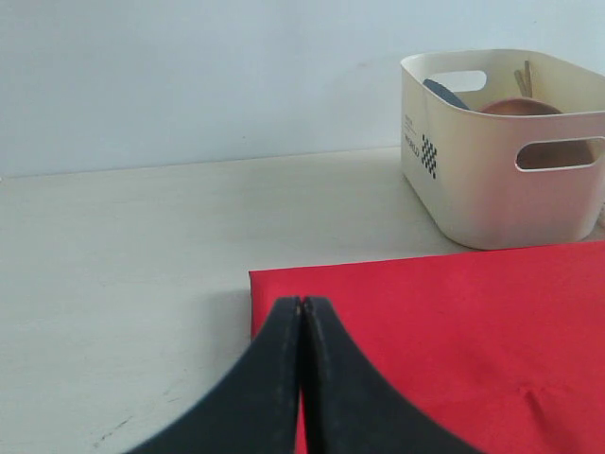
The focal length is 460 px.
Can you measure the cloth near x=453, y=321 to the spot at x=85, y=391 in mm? That's roughly 279 millimetres.
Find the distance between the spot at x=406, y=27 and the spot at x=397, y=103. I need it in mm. Just about 103 millimetres.
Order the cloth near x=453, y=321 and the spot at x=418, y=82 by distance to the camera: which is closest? The nearer one is the cloth near x=453, y=321.
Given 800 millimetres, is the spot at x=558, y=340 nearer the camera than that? yes
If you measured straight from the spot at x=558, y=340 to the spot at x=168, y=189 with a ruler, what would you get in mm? About 464 millimetres apart.
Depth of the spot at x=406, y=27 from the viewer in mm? Close to 622 millimetres.
